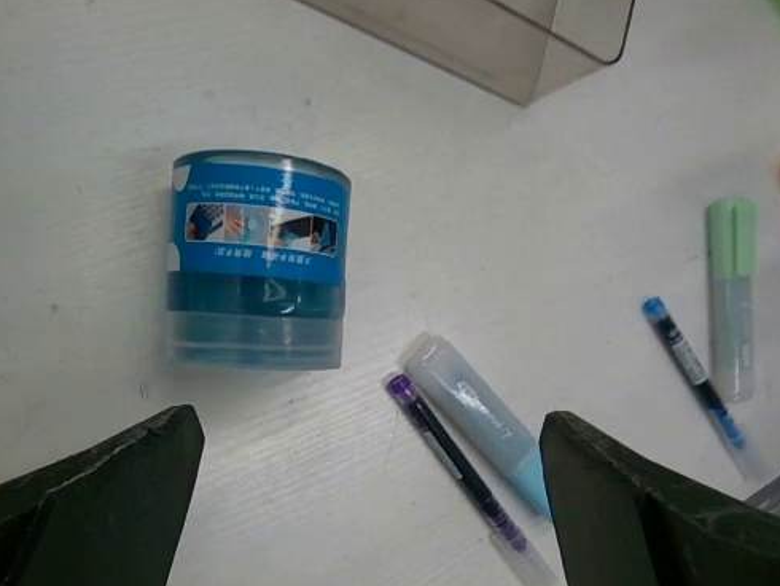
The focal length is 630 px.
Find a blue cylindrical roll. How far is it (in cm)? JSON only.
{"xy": [260, 260], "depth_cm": 20.1}
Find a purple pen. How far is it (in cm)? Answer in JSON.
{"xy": [451, 459], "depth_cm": 29.5}
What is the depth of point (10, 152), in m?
0.226
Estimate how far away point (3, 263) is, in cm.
22.8
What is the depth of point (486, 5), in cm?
23.5
